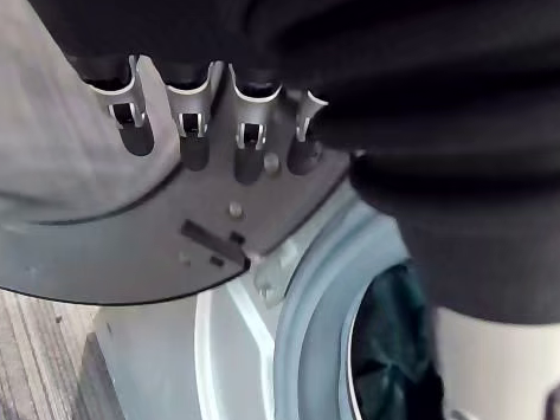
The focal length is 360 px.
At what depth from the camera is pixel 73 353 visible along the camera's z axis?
46.6cm

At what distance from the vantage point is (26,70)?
0.142 meters

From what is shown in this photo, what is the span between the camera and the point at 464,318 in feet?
0.239

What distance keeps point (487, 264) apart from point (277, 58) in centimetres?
4.9

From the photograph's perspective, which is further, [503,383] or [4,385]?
[4,385]

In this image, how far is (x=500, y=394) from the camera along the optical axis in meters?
0.082

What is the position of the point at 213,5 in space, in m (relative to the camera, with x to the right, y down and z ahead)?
(-0.012, -0.036, 0.063)

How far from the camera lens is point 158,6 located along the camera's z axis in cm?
6.7

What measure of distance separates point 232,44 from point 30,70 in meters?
0.121

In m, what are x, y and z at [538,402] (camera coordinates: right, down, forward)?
(0.055, 0.041, 0.080)

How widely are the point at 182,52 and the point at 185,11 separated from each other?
0.41 inches

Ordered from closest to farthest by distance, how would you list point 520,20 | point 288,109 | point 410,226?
point 520,20 → point 410,226 → point 288,109

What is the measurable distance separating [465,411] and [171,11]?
11.2 cm

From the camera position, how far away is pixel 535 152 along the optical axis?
5.0 cm

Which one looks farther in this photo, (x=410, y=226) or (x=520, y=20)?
(x=410, y=226)

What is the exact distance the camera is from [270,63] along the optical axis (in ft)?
0.218

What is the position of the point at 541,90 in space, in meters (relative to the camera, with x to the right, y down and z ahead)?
(0.032, -0.015, 0.046)

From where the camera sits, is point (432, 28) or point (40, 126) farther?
point (40, 126)

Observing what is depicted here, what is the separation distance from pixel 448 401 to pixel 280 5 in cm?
10.0

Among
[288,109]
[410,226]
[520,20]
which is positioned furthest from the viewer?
[288,109]

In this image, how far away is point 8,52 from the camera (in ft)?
0.452

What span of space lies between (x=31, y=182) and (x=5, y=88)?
0.141 feet

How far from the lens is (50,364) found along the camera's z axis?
444 millimetres
